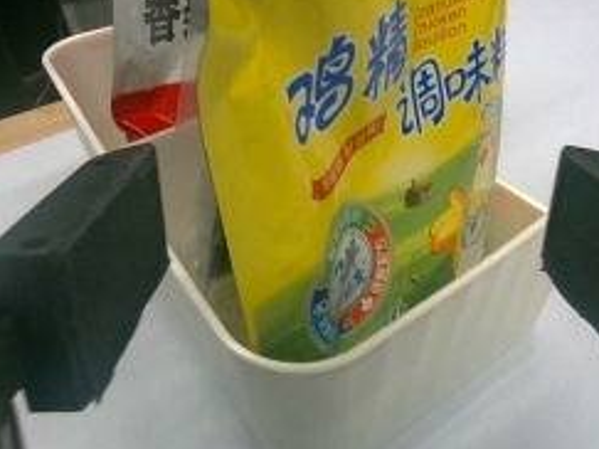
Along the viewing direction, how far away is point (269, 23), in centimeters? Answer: That's 11.5 centimeters.
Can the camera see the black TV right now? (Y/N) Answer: N
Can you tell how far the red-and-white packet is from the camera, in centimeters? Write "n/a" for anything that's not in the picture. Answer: Looks like 24.0 centimeters.
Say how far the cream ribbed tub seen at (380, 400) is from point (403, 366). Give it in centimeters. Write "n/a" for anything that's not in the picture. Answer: That's roughly 1.5 centimeters.
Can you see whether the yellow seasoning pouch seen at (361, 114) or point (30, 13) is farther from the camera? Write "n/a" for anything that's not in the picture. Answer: Point (30, 13) is farther.
